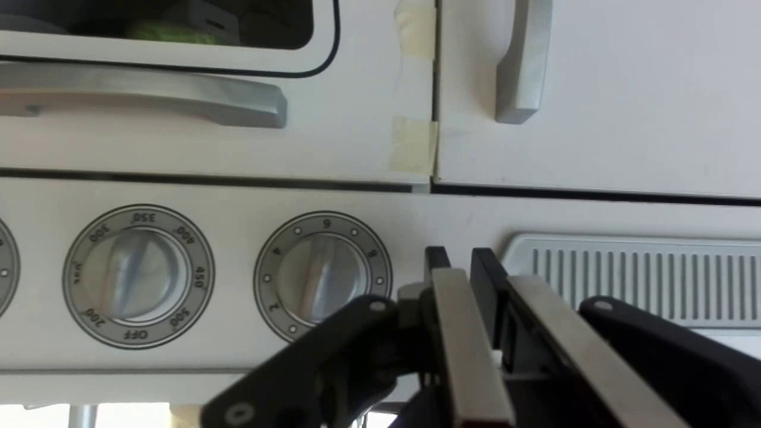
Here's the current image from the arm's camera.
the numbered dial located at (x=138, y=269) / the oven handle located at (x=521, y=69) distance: 0.165 m
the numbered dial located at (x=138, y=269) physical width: 0.056 m
